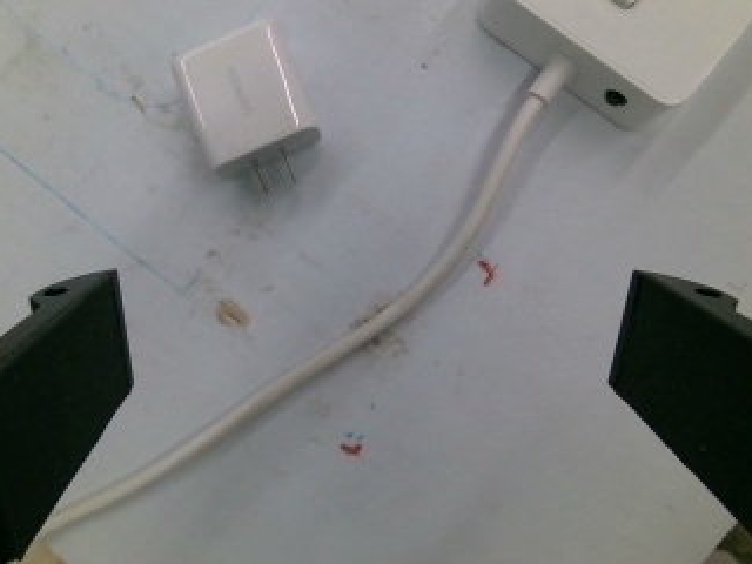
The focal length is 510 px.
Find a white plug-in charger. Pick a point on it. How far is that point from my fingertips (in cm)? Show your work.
Where the fingertips would meet: at (367, 315), depth ≈ 11.4 cm
White plug-in charger: at (236, 76), depth ≈ 20.3 cm
Forward = object depth − fingertip depth = 20.3 − 11.4 = 8.9 cm
Right of the fingertips ≈ -4.5 cm
Down from the fingertips ≈ -8.9 cm
Total distance = √(forward² + right² + down²) = √(8.9² + (-4.5)² + (-8.9)²) = 13.4 cm
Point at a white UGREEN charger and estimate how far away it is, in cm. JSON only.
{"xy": [645, 48], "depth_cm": 18.7}
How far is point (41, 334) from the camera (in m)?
0.071
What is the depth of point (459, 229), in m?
0.219
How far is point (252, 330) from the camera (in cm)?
23.0
